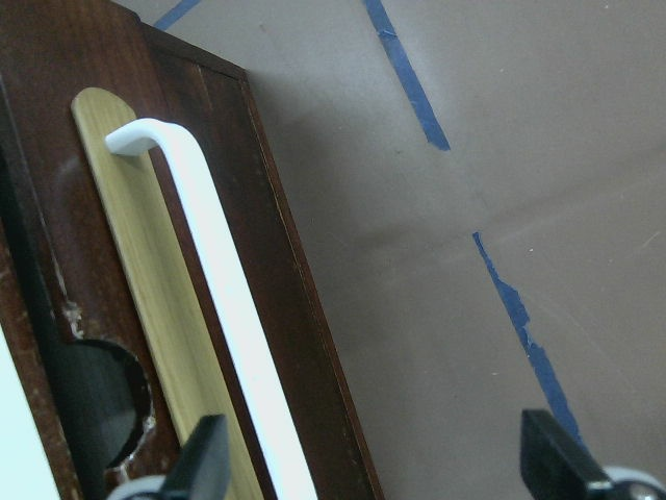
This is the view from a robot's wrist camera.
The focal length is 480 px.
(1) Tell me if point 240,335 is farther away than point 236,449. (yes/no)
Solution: no
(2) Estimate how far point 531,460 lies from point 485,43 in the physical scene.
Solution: 0.228 m
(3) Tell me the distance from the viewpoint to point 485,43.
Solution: 0.276 m
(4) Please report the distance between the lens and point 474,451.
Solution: 0.299 m
